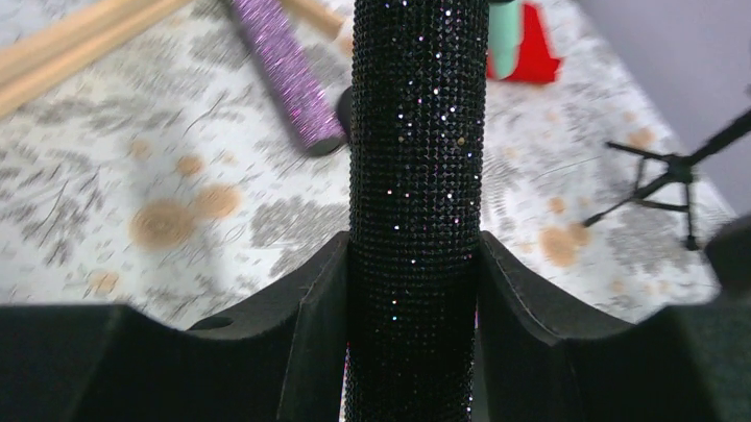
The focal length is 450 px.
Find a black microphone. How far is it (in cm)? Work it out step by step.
Pixel: (417, 132)
Endpoints: (351, 171), (481, 176)
Apparent span = sqrt((481 - 351)**2 + (176 - 171)**2) = 130 px
True span ~ 3.5 cm
Distance from the camera = focal length * true span / apparent span = 450 * 3.5 / 130 = 12.1 cm
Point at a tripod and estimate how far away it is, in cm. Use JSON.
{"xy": [680, 166], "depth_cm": 50.1}
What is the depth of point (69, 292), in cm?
27.7
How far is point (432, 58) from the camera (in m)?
0.113
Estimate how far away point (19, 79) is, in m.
0.315
